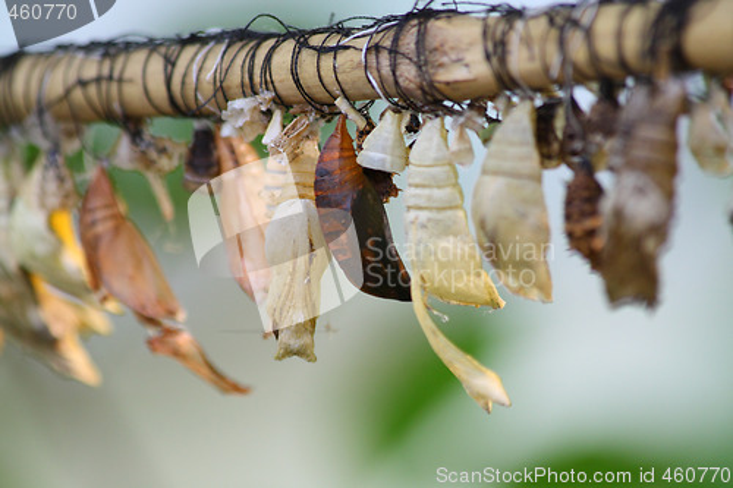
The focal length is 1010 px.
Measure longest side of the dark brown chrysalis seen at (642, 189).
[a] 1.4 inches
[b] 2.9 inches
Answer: a
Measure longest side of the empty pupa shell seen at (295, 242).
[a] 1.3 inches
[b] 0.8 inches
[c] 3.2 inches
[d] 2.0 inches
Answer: d
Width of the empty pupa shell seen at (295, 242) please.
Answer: 0.5 inches.
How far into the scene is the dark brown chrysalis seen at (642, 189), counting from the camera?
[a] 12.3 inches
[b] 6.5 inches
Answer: b
